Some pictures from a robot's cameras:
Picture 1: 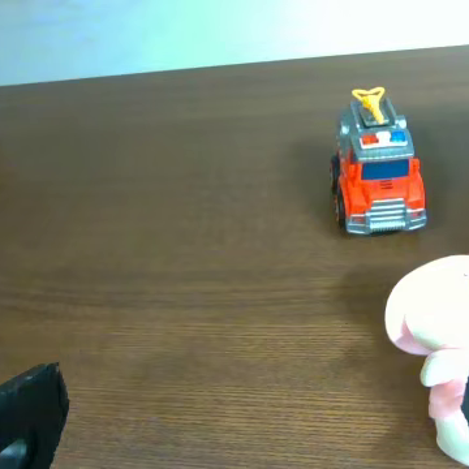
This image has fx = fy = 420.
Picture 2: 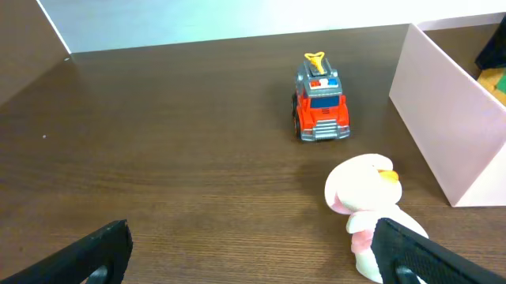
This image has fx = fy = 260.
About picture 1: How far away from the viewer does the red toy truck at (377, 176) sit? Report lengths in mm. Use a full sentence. In camera coordinates, the red toy truck at (377, 176) has a depth of 290 mm.
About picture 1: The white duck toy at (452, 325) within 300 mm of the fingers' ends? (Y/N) Y
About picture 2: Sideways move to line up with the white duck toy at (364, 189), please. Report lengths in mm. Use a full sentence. The left/right gap between the gripper fingers and the white duck toy at (364, 189) measures 92 mm to the right.
